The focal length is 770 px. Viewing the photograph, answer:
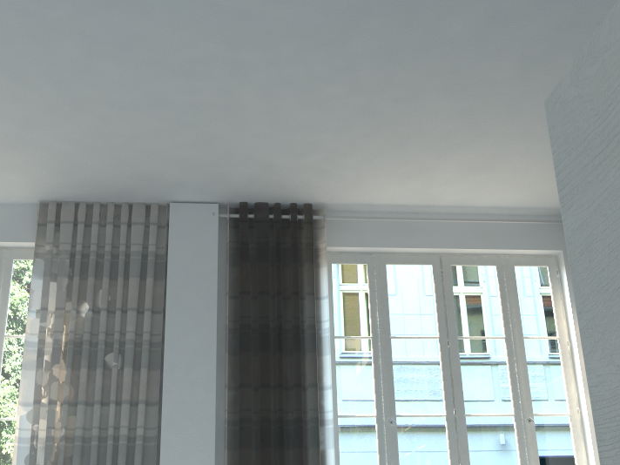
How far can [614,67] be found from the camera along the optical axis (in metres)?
0.49

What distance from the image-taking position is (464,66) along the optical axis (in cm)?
443

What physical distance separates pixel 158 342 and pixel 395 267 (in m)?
1.96

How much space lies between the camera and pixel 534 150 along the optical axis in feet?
17.6

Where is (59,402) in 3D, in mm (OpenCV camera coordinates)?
(-1757, 1194, 5356)

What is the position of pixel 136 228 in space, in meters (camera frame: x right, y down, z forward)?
(-1.33, -0.03, 5.88)

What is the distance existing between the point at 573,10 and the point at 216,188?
283 cm

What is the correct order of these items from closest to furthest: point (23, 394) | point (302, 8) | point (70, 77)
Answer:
1. point (302, 8)
2. point (70, 77)
3. point (23, 394)

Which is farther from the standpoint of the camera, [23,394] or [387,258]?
[387,258]

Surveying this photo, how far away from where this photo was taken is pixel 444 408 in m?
5.81

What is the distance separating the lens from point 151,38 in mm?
4104

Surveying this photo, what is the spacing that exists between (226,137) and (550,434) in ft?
10.8

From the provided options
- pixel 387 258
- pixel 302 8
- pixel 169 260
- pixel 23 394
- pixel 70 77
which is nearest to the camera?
pixel 302 8

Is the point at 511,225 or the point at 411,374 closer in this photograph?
the point at 411,374

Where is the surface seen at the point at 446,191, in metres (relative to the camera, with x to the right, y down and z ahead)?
(1.04, -0.32, 5.95)

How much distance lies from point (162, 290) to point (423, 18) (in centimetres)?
287

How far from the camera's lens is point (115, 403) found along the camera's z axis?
5.35m

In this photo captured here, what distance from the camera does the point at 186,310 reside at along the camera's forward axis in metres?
5.64

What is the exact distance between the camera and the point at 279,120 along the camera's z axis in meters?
4.91

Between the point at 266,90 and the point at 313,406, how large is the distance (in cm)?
227

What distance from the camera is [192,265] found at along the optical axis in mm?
5782

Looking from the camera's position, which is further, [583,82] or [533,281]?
[533,281]

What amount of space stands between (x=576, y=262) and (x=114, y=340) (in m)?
5.29
